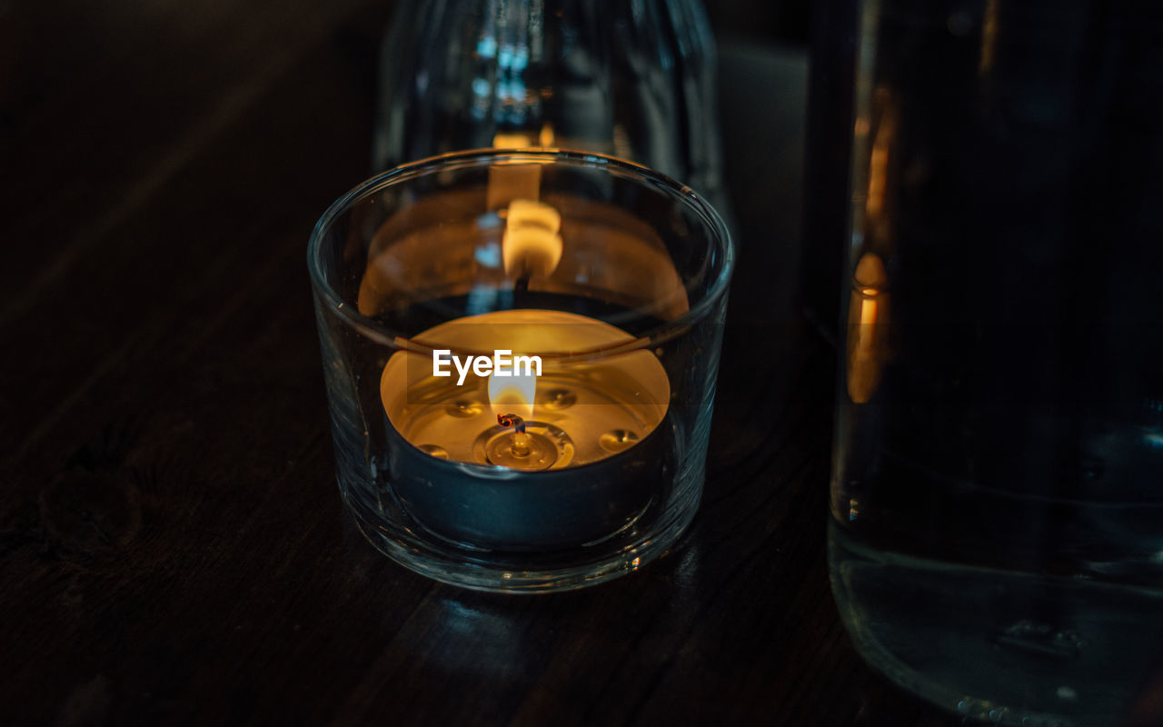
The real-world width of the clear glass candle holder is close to 6cm.
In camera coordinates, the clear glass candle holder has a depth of 23cm.
